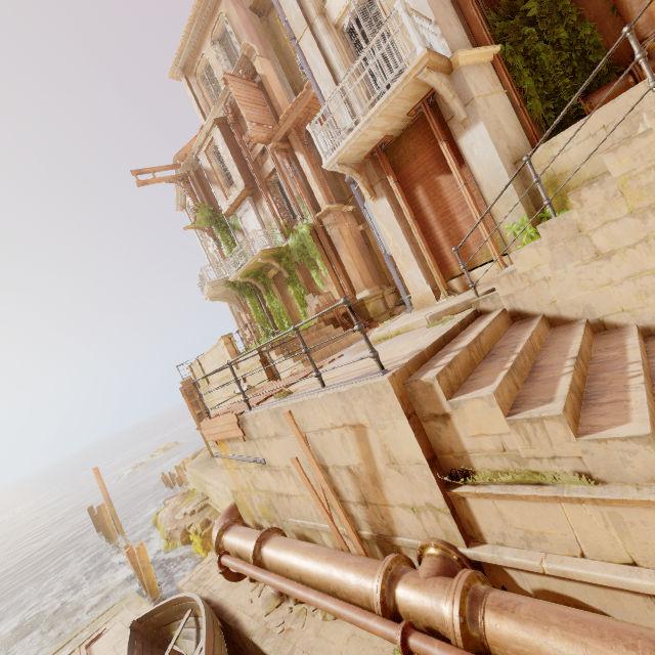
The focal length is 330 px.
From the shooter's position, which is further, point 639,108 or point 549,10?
point 549,10

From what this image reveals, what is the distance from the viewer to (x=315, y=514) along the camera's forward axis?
528cm

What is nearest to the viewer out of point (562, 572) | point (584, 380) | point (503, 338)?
point (562, 572)

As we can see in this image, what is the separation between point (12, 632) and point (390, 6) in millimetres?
30358

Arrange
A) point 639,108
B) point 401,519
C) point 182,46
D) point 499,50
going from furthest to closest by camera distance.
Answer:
1. point 182,46
2. point 499,50
3. point 639,108
4. point 401,519

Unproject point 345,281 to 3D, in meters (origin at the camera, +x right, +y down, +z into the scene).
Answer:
(0.86, -2.18, 15.65)

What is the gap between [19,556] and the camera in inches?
1368

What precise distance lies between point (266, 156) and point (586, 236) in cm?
1633

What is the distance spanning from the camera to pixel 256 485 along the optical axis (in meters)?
6.36

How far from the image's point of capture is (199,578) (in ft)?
25.7

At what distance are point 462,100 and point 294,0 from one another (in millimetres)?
6089

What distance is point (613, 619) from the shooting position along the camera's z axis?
2432 millimetres

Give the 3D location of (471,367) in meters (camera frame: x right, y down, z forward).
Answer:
(1.74, 0.49, 3.97)

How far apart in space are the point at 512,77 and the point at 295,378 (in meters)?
8.43

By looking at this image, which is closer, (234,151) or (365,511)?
(365,511)

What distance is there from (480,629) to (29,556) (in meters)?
48.1

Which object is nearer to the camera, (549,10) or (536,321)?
(536,321)

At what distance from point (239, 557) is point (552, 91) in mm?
11521

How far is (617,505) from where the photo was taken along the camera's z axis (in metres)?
2.57

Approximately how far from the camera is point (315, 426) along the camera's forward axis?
15.1ft

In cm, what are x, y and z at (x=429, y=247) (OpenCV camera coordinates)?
(274, -217, 883)

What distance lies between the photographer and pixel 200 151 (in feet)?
63.3

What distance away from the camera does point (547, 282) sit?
499 centimetres
